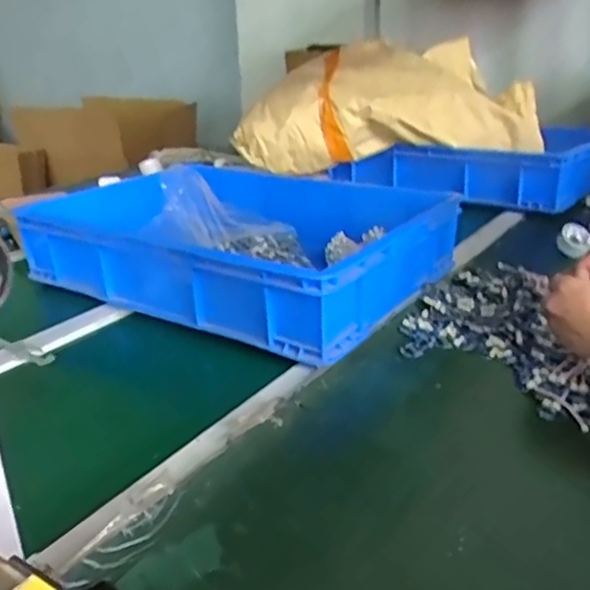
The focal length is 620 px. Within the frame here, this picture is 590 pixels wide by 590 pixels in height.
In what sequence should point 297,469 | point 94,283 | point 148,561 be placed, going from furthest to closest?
1. point 94,283
2. point 297,469
3. point 148,561

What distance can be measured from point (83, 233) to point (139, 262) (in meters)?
0.133

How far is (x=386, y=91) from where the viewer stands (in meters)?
1.358

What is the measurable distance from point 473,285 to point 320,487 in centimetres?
49.9

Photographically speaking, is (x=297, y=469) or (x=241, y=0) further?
(x=241, y=0)

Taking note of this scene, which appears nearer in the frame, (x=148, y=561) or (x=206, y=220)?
(x=148, y=561)

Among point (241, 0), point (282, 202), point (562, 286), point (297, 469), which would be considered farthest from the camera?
point (241, 0)

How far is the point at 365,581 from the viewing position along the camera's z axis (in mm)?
474

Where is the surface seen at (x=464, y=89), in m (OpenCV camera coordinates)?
(0.364, -0.442, 1.328)

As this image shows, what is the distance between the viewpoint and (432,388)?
69.1cm

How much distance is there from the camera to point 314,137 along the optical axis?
1.343 m

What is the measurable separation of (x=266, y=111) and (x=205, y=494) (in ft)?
3.177

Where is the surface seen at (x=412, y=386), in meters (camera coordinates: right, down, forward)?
(0.132, 0.102, 0.690)

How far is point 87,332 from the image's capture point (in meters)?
0.874

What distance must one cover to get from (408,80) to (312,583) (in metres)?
1.113

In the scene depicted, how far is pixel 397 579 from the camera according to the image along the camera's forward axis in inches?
18.73

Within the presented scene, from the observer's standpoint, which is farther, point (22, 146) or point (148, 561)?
point (22, 146)

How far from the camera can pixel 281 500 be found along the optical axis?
517 mm

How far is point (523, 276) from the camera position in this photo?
971 millimetres

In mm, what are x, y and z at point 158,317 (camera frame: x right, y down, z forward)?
(-190, 31, 858)

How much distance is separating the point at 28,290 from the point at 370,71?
2.646 ft

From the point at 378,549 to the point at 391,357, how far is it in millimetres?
303

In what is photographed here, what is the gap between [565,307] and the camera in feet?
2.079
